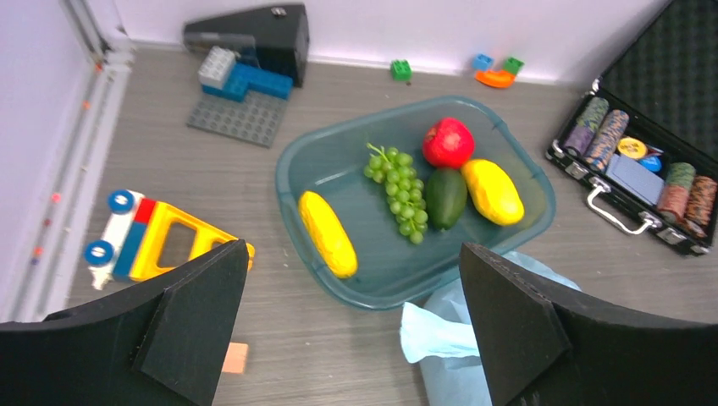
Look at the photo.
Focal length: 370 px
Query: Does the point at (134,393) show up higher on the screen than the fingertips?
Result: No.
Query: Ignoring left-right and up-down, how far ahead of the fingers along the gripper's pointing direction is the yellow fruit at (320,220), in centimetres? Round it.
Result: 20 centimetres or so.
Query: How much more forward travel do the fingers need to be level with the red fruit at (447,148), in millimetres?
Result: Looks like 330 millimetres.
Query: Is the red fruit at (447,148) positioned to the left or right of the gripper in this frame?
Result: I'm going with right.
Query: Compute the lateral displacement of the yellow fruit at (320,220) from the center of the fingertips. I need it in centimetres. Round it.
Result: It comes to 4 centimetres to the left.
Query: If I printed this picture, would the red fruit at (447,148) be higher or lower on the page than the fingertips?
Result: The red fruit at (447,148) is higher in the picture.
